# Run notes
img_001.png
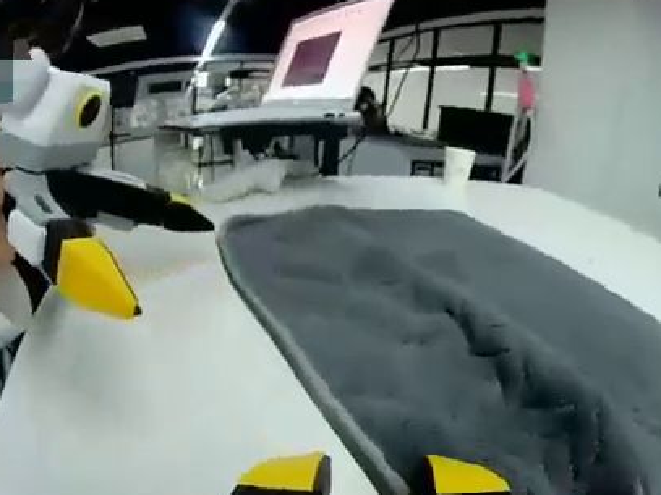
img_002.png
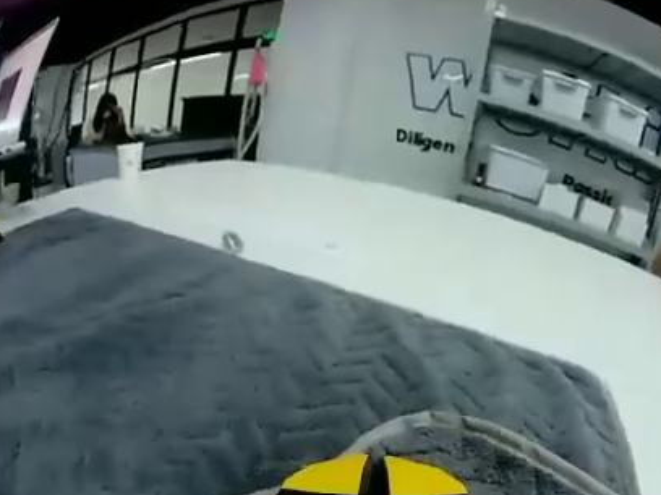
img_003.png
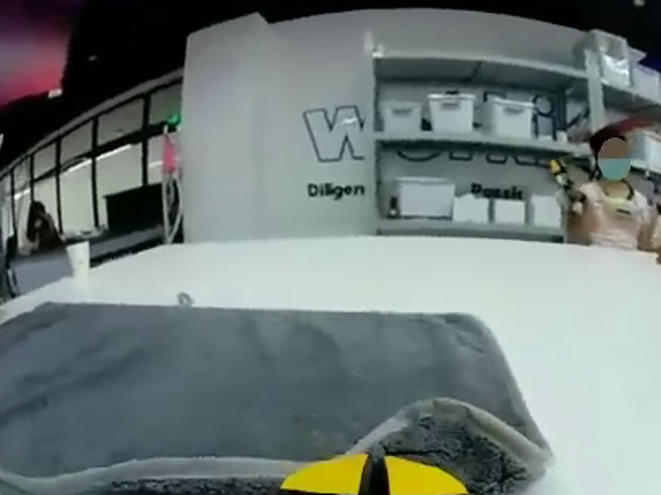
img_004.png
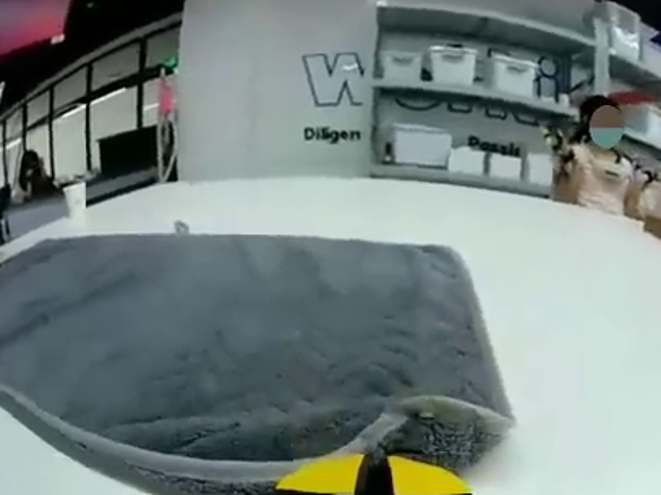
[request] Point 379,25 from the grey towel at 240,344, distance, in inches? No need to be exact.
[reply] approx. 104 in
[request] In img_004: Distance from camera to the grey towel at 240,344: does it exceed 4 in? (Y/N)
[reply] Y
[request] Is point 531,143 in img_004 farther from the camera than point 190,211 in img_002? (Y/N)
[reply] Y
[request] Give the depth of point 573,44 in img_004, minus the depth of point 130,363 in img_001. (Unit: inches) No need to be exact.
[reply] 60 in
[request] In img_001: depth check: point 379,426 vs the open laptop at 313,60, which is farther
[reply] the open laptop at 313,60
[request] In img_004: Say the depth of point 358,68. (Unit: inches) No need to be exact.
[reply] approx. 98 in
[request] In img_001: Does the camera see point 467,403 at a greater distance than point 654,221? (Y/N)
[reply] N
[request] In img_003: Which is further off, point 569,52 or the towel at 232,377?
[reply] point 569,52
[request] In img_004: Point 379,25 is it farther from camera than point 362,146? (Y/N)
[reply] N
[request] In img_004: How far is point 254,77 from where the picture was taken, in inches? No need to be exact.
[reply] approx. 102 in
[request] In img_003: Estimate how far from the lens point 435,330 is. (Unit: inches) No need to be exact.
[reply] approx. 12 in
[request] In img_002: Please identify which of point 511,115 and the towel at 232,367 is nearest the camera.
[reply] the towel at 232,367
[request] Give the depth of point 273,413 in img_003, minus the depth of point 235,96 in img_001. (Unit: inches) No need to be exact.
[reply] -136 in
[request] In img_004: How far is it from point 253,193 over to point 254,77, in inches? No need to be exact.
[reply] approx. 90 in
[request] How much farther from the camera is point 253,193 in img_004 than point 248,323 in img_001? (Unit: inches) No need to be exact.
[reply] 23 in
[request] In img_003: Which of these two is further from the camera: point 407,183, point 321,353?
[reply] point 407,183
